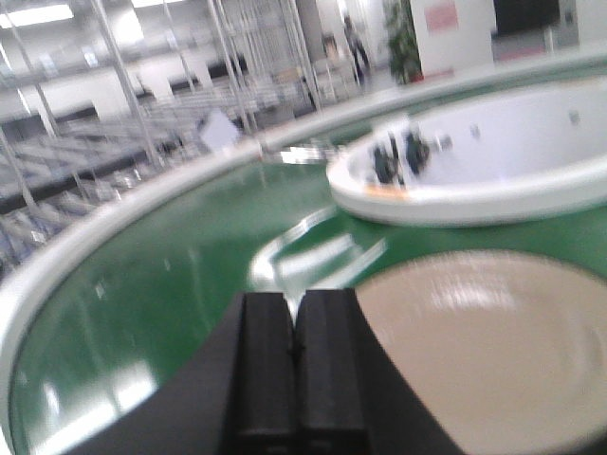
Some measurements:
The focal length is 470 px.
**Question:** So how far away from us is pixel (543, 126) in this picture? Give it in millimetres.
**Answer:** 1017 mm

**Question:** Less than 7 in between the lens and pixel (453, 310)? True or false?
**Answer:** false

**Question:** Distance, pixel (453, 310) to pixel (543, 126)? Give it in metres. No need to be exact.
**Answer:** 0.80 m

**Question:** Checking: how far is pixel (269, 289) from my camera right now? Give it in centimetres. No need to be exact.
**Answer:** 57 cm

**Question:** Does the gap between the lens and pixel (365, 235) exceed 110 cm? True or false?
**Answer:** false

